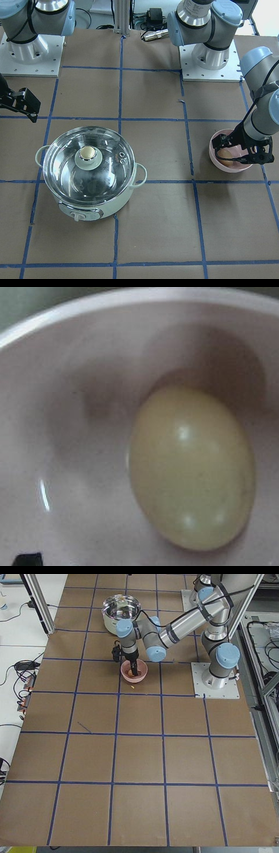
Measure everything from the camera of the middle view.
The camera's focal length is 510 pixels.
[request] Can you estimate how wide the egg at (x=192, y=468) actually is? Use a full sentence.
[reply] The physical width of the egg at (x=192, y=468) comes out to 4.1 centimetres.
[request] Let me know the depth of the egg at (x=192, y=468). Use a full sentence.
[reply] From the viewpoint of this photo, the egg at (x=192, y=468) is 16.0 centimetres away.
